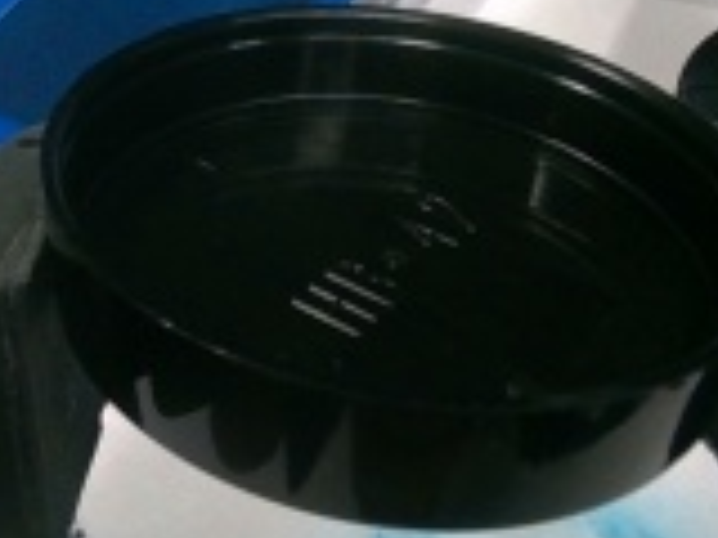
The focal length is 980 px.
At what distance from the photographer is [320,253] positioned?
0.078 meters

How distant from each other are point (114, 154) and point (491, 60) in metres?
0.034

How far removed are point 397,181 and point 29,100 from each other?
14.5 cm

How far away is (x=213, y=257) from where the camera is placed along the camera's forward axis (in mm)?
76

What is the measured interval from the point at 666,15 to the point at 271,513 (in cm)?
14.1

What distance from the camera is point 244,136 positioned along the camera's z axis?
83mm

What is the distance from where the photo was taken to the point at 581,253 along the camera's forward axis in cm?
8.0

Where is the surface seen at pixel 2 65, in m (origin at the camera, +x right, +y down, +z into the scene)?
(-0.079, -0.045, 0.212)

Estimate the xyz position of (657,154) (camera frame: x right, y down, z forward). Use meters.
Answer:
(0.025, -0.010, 0.084)

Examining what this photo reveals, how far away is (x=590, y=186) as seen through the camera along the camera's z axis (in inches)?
3.29

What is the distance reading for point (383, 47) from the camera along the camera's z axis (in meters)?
0.085

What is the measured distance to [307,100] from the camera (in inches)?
3.35

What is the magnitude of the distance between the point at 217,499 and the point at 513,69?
10.3 centimetres

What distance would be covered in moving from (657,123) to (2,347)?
5.6cm

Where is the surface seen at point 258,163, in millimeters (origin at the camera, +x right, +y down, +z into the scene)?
(-9, -9, 82)

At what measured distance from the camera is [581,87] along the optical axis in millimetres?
85

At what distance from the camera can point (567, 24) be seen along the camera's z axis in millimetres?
222
